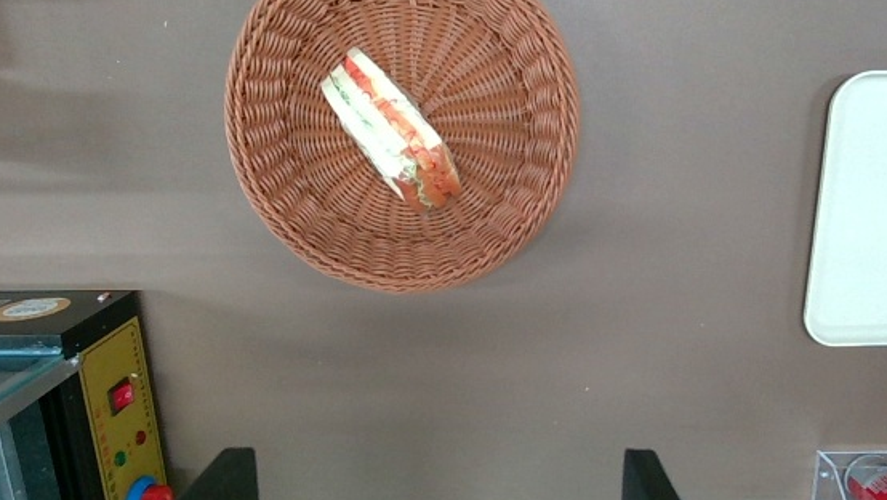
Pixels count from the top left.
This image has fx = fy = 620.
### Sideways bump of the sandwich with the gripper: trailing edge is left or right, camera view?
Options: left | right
right

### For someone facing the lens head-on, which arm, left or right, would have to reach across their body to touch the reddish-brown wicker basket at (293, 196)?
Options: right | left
left

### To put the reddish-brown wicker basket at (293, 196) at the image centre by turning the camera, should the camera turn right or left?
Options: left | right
left

